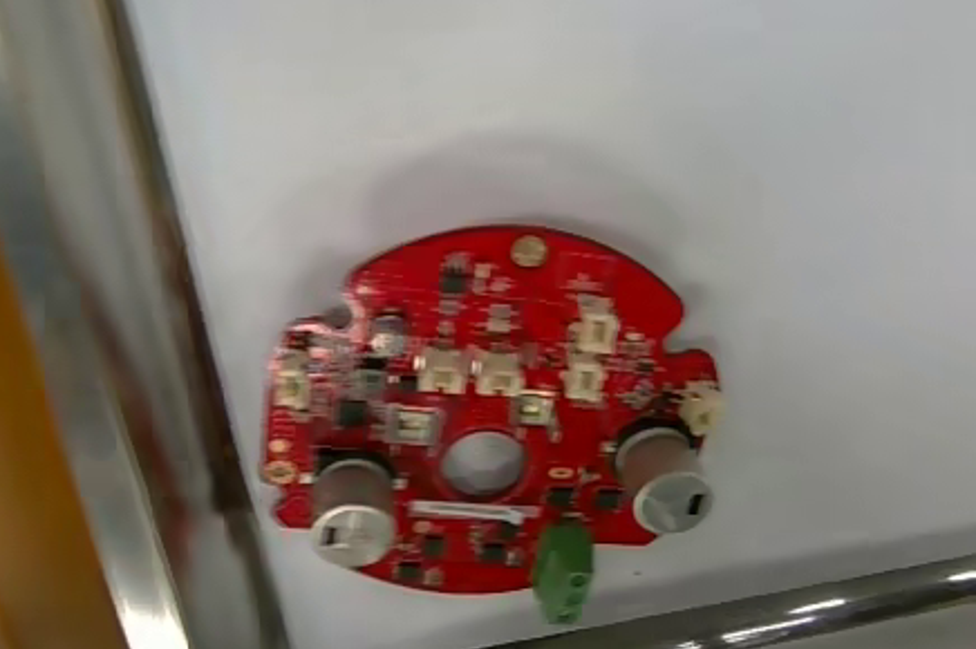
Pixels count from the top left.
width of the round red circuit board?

86 millimeters

